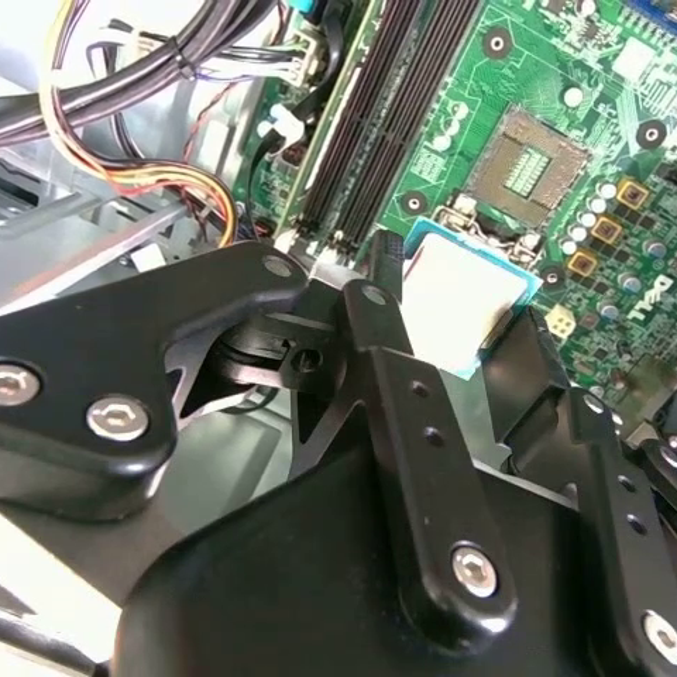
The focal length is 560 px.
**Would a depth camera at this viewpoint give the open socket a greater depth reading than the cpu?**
yes

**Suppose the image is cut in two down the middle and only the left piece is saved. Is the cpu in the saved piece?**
no

